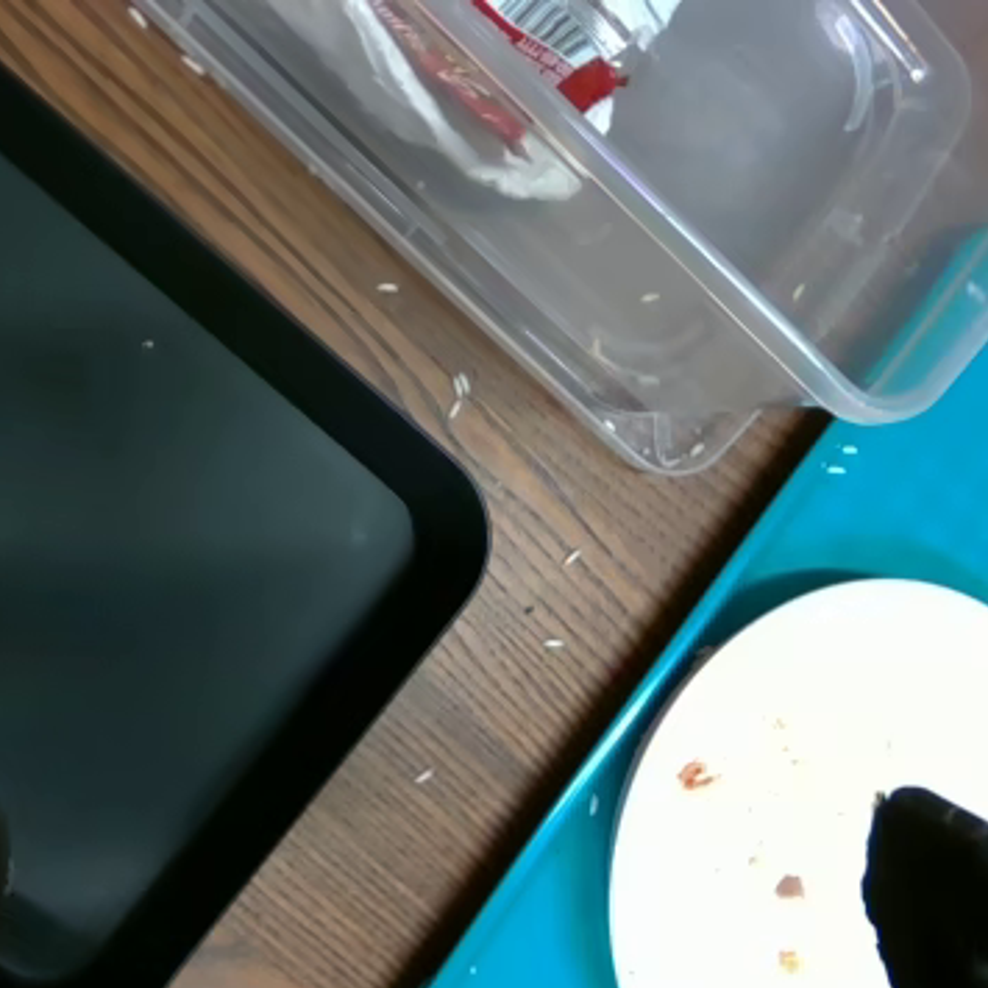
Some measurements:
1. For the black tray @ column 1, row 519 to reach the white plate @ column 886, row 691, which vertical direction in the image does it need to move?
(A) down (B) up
(A) down
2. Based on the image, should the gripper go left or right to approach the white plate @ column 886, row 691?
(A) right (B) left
(A) right
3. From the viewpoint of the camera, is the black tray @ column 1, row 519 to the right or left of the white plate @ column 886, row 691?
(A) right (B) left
(B) left
